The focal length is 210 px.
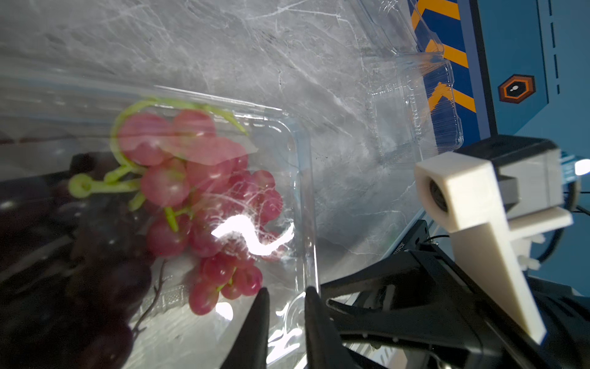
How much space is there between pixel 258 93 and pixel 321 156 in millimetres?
88

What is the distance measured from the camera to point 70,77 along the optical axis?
11.4 cm

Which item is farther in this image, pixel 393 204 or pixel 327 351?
pixel 393 204

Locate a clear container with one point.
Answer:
[303, 191]

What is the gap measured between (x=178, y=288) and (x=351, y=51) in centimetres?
29.7

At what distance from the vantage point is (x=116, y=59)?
12.6 cm

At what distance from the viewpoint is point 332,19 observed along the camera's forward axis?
0.797ft

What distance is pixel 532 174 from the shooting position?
8.9 cm

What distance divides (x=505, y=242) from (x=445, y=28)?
0.47 metres

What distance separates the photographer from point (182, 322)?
14.0cm

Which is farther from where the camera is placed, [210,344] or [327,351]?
[210,344]

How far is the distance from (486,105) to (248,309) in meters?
0.52

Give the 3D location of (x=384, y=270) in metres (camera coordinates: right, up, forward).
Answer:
(0.069, -0.060, 0.149)

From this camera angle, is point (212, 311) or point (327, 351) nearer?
point (327, 351)

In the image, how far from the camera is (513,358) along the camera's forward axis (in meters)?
0.10

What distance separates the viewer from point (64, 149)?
109 millimetres

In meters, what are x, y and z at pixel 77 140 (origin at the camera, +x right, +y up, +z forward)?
(-0.115, 0.021, 0.112)

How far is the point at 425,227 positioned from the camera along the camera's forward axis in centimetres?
34.0
